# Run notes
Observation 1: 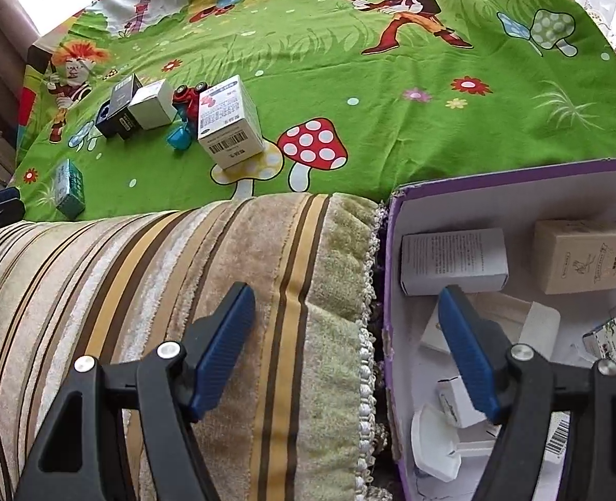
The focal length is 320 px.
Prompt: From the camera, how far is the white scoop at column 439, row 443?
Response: About 7.5 inches.

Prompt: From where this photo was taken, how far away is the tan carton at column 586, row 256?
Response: About 7.2 inches.

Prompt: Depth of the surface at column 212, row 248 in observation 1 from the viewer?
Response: About 5.9 inches.

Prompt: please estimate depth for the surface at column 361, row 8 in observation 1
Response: About 13.0 inches.

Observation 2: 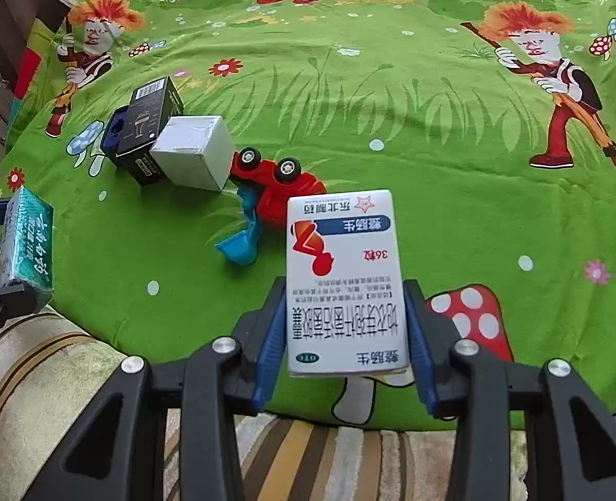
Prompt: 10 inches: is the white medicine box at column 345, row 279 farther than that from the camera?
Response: No.

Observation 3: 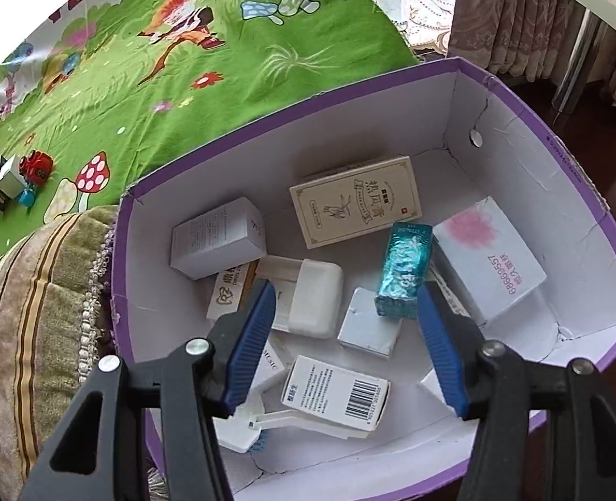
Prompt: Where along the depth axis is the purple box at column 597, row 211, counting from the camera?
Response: About 5.4 inches.

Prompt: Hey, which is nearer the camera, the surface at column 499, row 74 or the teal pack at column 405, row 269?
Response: The teal pack at column 405, row 269.

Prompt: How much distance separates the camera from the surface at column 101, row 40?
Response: About 16.9 inches.

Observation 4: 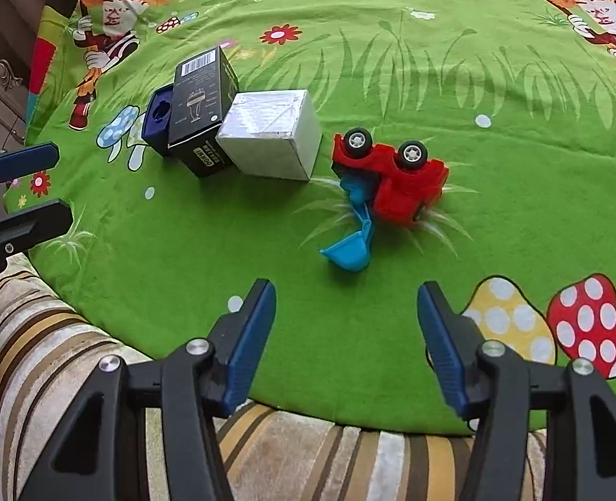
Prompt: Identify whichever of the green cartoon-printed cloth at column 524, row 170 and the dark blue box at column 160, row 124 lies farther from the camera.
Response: The dark blue box.

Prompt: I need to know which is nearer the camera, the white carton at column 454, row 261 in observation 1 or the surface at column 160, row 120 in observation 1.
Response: The white carton at column 454, row 261 in observation 1.

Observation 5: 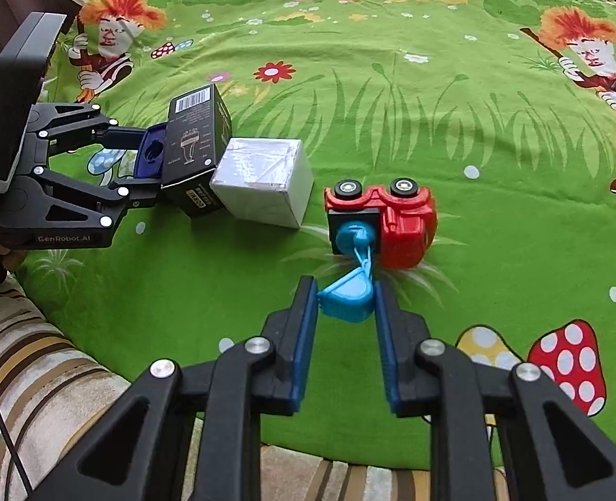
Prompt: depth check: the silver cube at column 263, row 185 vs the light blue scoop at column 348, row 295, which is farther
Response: The silver cube.

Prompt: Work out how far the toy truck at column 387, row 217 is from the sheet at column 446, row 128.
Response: About 4.0 inches.

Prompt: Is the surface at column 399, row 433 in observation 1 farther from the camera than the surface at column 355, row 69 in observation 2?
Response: No.

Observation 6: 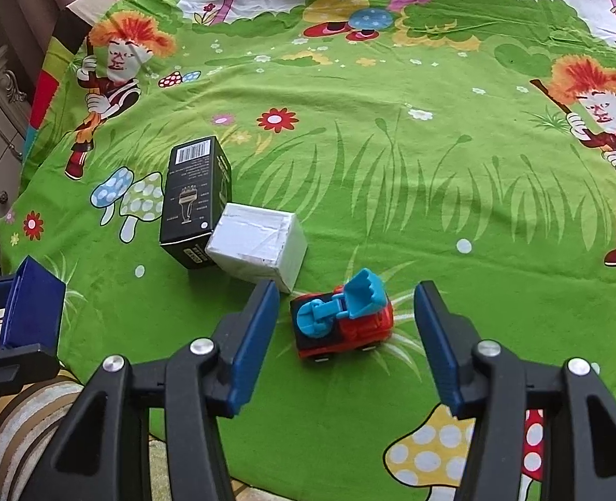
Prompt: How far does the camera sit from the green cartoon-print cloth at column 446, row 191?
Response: About 7.9 inches.

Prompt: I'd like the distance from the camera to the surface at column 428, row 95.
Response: About 9.8 inches.

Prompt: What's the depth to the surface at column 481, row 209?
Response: About 7.5 inches.

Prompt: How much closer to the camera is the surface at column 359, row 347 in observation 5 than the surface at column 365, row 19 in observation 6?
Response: 6.5 inches.

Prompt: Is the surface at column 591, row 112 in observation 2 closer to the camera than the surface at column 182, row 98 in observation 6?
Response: Yes.

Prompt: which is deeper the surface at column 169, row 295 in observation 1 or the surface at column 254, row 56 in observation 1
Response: The surface at column 254, row 56 in observation 1.

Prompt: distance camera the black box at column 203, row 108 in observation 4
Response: About 6.6 inches.

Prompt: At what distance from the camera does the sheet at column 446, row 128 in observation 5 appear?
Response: About 7.5 inches.

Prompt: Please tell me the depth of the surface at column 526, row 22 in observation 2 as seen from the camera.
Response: About 9.1 inches.

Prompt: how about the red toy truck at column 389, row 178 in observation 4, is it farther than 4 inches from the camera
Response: Yes.

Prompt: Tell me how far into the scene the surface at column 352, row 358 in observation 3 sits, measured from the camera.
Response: About 9.7 inches.

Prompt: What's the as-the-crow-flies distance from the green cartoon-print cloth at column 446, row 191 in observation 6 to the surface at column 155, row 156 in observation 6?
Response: About 10.1 inches.

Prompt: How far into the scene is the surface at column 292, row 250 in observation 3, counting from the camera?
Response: About 11.6 inches.

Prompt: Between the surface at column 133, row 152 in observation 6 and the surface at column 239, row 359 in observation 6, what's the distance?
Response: About 11.3 inches.

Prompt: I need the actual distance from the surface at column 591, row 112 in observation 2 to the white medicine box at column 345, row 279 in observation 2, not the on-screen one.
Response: About 11.3 inches.

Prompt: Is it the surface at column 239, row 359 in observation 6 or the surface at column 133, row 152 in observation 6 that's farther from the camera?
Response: The surface at column 133, row 152 in observation 6.

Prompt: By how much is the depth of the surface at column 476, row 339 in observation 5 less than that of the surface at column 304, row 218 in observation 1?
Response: 1.2 inches.

